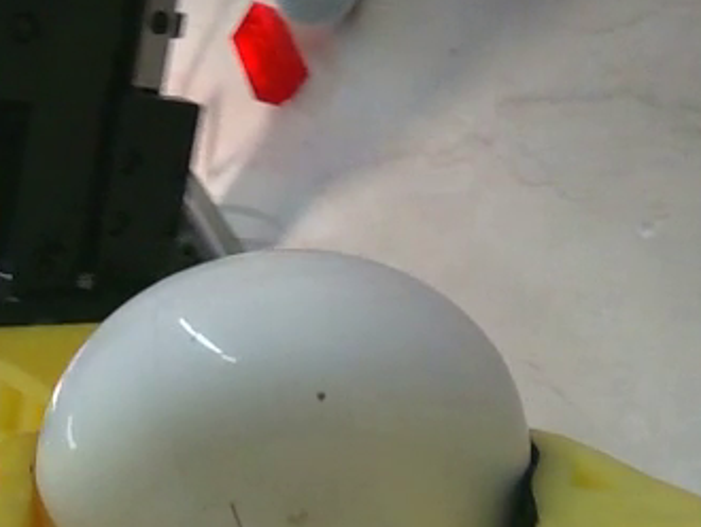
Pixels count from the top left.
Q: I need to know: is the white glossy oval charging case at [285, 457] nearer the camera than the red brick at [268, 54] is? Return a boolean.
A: true
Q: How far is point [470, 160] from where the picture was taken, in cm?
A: 38.0 cm
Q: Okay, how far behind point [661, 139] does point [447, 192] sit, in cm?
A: 8.1 cm
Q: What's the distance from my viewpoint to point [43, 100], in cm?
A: 18.4 cm
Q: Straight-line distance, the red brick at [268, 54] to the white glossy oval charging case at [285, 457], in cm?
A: 44.2 cm
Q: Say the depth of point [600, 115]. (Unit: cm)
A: 33.0 cm
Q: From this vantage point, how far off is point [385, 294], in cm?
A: 7.9 cm
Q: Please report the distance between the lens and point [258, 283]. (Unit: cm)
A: 7.5 cm
